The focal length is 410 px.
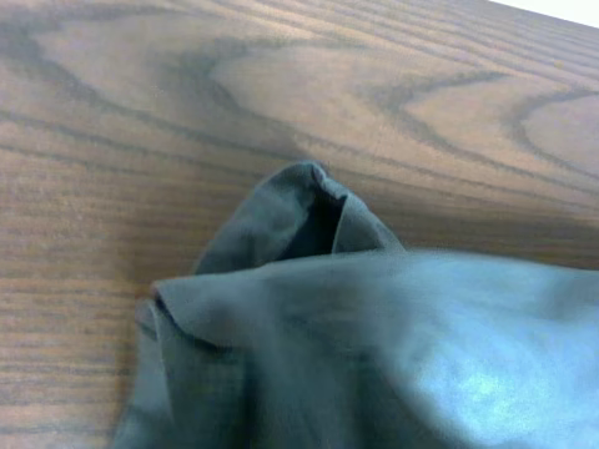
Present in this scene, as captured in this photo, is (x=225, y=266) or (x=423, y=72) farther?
(x=423, y=72)

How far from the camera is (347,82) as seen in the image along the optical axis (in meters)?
0.24

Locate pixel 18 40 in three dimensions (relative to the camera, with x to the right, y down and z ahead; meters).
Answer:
(-0.133, -0.087, 0.188)

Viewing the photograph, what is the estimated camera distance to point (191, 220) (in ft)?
0.62

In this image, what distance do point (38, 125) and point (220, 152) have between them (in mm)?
82

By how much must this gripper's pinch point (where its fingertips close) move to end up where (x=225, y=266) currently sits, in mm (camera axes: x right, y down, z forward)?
(-33, -15, 92)

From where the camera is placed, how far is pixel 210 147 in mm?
202

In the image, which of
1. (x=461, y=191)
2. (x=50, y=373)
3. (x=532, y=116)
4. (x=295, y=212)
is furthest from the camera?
(x=532, y=116)

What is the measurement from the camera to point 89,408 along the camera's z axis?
0.513ft

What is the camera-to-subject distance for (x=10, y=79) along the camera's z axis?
0.18 m

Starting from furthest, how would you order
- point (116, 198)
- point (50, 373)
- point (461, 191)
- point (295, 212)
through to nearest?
point (461, 191), point (295, 212), point (116, 198), point (50, 373)

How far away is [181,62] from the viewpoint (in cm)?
21.0

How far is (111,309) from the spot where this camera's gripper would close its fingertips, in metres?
0.11

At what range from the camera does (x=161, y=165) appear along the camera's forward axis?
0.631 ft

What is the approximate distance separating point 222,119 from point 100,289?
10.1 cm

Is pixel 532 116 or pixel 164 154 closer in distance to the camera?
pixel 164 154

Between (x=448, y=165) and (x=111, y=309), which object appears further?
(x=448, y=165)

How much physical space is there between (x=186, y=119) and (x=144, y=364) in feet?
0.38

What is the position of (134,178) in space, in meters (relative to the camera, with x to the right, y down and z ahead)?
(-0.076, -0.021, 0.187)

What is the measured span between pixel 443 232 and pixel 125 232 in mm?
167

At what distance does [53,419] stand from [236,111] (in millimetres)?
158

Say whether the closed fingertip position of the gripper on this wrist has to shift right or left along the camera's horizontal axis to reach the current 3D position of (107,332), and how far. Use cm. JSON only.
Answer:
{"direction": "left", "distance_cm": 7.8}

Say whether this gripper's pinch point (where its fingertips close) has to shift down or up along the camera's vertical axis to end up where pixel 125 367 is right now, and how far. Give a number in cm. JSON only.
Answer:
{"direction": "down", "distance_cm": 2.4}

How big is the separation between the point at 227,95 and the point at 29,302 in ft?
0.43

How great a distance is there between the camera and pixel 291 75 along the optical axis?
229 mm

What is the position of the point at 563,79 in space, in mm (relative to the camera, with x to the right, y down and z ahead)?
(197, -109, 300)

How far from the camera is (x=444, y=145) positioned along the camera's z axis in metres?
0.25
